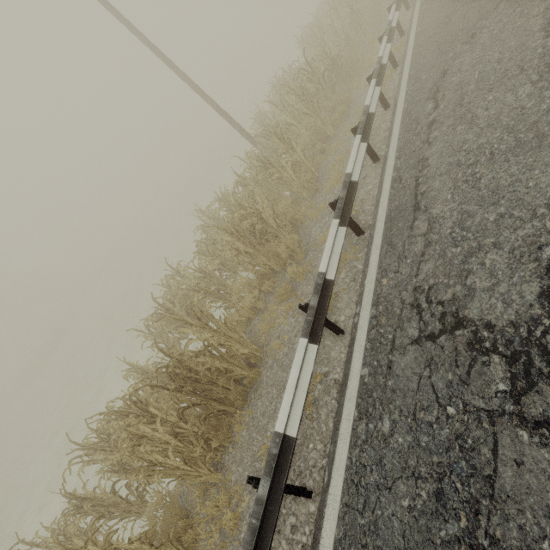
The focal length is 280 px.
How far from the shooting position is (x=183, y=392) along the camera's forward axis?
443cm

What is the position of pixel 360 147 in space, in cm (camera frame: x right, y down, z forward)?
(158, -236, 509)

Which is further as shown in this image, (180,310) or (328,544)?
(180,310)

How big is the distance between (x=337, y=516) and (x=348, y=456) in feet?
1.76

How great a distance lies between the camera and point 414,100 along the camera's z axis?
584 cm

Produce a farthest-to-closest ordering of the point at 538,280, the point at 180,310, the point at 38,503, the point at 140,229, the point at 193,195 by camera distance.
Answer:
the point at 140,229 → the point at 193,195 → the point at 38,503 → the point at 180,310 → the point at 538,280

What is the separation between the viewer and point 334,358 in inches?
156

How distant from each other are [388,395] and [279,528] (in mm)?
2086

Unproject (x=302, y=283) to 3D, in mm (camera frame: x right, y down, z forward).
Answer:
(564, 165, 5551)

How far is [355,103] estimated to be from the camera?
8.59 m

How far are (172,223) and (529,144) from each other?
28783 mm

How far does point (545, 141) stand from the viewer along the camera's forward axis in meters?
3.19

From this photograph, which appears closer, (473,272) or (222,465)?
(473,272)

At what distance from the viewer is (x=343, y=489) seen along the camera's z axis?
2.85m

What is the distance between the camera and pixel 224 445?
15.2 feet

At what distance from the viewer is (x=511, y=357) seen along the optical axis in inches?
93.8

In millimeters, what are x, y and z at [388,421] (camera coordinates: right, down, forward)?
(1177, 1527, 2865)

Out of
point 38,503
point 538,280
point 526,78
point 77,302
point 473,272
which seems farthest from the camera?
point 77,302

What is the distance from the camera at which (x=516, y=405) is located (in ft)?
7.23

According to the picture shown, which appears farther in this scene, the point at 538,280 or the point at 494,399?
the point at 538,280

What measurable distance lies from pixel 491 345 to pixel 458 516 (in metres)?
1.41
